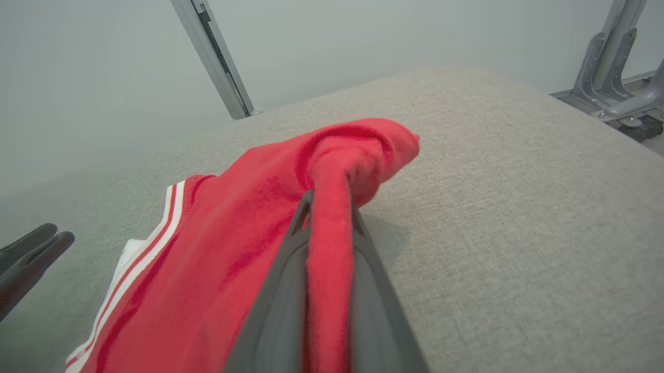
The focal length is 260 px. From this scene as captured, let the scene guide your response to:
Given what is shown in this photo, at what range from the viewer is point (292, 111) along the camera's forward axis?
0.36 metres

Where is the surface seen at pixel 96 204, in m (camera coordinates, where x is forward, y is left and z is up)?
(0.277, 0.264, -0.023)

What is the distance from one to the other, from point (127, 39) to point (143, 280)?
619 millimetres

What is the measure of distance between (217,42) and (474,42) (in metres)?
0.62

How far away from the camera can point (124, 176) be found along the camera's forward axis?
1.029 ft

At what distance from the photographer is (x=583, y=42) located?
2.083ft

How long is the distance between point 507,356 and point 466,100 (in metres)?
0.26

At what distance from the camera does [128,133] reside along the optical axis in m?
0.66

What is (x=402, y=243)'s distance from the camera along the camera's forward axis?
169mm

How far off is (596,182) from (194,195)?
31.0cm

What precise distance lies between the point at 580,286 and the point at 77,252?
379mm

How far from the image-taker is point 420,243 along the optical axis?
167mm

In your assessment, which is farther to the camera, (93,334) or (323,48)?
(323,48)

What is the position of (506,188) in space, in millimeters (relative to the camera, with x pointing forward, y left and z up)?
(186, -131, -4)

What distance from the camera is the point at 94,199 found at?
0.29m

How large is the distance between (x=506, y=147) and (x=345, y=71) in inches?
20.20

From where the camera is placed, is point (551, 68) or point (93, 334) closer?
point (93, 334)

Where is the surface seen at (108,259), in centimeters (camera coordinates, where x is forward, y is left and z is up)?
(20.6, 18.7, -6.4)

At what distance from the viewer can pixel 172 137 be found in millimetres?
680

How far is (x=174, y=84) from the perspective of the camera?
1.975 feet

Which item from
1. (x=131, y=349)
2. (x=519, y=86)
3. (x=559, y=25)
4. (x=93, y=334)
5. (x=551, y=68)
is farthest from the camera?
(x=551, y=68)

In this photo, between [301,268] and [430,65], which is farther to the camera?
[430,65]

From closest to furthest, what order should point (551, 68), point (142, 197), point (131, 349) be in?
1. point (131, 349)
2. point (142, 197)
3. point (551, 68)
